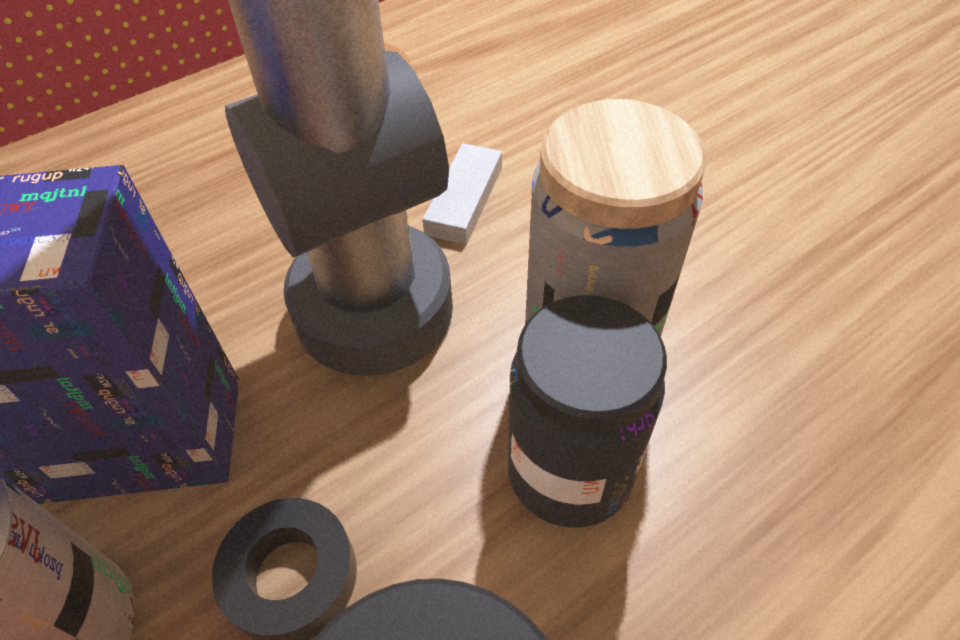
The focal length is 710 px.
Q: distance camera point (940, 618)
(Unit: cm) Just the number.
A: 31.1
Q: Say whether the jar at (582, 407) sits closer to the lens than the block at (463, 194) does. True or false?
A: true
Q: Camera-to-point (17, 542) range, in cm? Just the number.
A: 23.7
